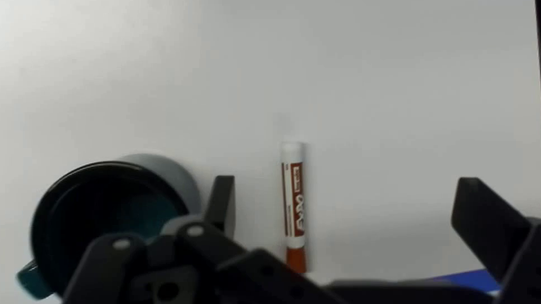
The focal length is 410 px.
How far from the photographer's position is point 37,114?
336mm

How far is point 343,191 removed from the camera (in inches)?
14.47

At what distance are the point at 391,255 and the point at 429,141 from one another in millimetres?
110

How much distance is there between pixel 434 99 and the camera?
1.192ft

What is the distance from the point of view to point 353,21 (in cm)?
34.8

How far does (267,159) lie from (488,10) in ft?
0.761

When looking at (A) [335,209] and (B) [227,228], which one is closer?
(B) [227,228]

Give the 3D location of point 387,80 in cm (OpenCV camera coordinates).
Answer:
(10.2, -6.3, 35.7)

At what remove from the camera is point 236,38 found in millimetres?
342

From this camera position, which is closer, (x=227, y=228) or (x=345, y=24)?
(x=227, y=228)

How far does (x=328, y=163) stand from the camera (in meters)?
0.363

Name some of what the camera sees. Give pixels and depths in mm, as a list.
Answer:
- marker (295, 200): 351 mm
- cup (141, 214): 351 mm

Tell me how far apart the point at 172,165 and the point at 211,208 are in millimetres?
209

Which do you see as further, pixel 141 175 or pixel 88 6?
pixel 88 6

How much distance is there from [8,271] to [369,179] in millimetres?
325

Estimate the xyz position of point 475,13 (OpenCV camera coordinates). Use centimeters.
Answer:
(17.8, -12.1, 35.7)

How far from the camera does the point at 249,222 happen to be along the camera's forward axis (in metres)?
0.364

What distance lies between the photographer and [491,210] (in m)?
0.134
